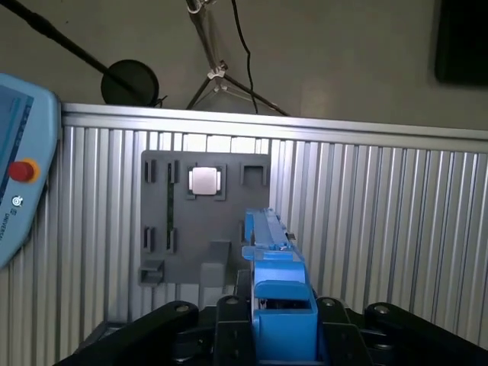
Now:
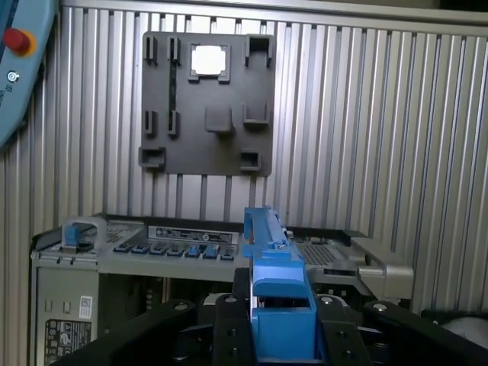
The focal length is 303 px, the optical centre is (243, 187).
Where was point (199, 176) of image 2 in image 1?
[196, 287]
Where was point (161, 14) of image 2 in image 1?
[159, 131]
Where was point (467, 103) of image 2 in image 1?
[456, 215]
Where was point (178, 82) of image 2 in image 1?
[175, 200]
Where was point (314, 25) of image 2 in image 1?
[307, 142]
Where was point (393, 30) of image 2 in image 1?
[385, 146]
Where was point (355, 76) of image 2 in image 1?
[347, 190]
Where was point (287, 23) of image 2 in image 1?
[281, 140]
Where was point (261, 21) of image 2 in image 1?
[256, 138]
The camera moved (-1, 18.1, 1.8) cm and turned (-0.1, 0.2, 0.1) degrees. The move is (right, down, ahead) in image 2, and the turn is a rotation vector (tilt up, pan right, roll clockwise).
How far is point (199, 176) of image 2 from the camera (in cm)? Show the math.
Match in image 1: (196, 287)
Lens distortion: small
With the camera's turn undone = (196, 287) rotated by (0.1, -0.2, -0.1) degrees = (195, 287)
Parallax in y = 287 - 176 = 111 px
Pixels from centre = 287 - 187 = 100 px
Depth = (focal length * move down - pixels from centre * move ahead) / parallax = (303 * 18.1 - 100 * 1.8) / 111 = (5484.3 - 180) / 111 = 5304.3 / 111 = 47.8 cm
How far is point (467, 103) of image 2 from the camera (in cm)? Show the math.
Match in image 1: (456, 215)
Lens distortion: small
With the camera's turn undone = (456, 215) rotated by (0.1, -0.2, -0.1) degrees = (454, 214)
Parallax in y = 214 - 103 = 111 px
Pixels from centre = 214 - 187 = 27 px
Depth = (focal length * move down - pixels from centre * move ahead) / parallax = (303 * 18.1 - 27 * 1.8) / 111 = (5484.3 - 48.6) / 111 = 5435.7 / 111 = 49.0 cm
